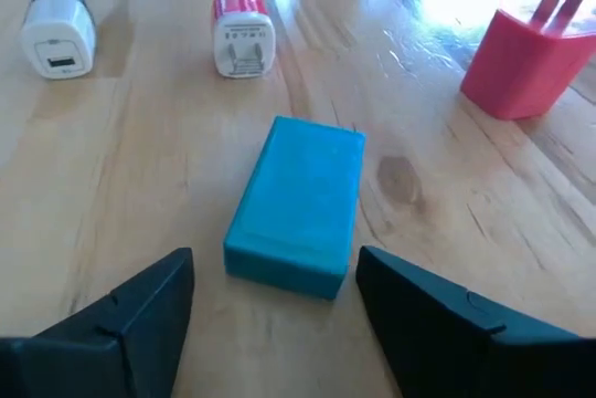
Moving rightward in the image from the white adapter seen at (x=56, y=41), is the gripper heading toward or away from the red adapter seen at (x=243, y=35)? toward
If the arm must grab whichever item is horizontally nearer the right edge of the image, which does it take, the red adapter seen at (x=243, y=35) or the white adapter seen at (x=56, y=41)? the red adapter
